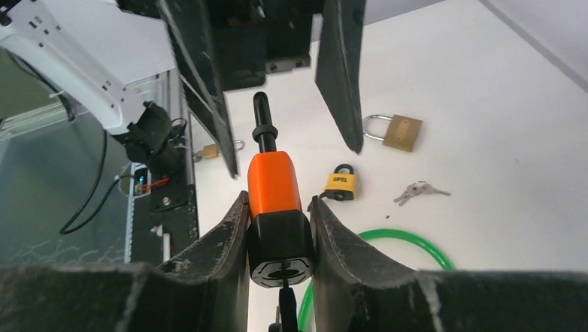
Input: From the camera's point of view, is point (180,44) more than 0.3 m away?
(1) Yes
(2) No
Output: 2
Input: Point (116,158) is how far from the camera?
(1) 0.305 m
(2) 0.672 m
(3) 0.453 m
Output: 2
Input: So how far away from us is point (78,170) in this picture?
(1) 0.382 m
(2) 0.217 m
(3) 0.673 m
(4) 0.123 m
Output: 3
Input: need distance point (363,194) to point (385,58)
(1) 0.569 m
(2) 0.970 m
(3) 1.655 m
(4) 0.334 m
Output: 4
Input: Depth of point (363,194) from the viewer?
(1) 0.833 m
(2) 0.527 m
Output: 2
